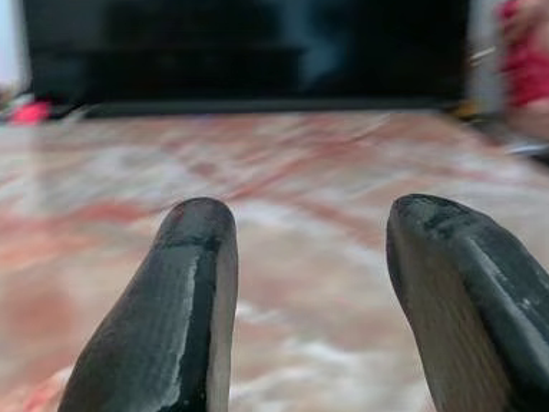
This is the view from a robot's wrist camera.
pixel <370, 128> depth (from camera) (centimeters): 76.4
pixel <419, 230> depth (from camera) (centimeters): 8.8
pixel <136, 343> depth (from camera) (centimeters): 6.1
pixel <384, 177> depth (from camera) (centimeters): 53.5
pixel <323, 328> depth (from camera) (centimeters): 30.6
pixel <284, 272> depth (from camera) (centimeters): 36.6
